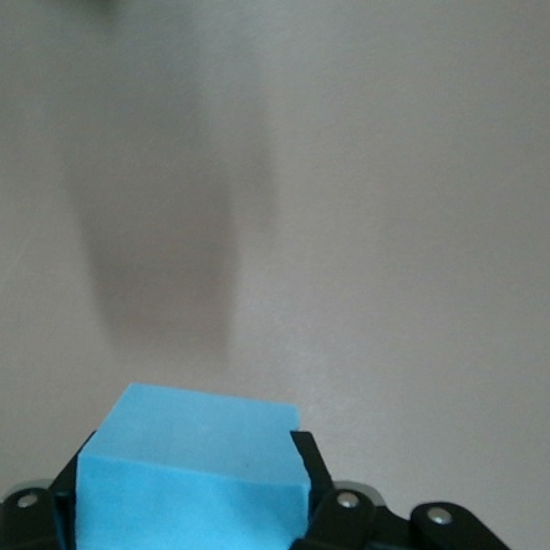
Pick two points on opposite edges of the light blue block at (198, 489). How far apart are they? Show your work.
True size: about 5.5 cm
Edges: (78, 483), (306, 496)
Size in the image = sqrt((306 - 78)^2 + (496 - 483)^2) = 228 px
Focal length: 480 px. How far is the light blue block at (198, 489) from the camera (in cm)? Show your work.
Distance = focal length * true size / size in the image = 480 * 5.5 / 228 = 11.6 cm
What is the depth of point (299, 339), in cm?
27.0
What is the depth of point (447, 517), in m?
0.10
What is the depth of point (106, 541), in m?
0.11
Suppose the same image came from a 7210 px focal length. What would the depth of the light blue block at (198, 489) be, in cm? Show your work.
Distance = focal length * true size / size in the image = 7210 * 5.5 / 228 = 173.9 cm
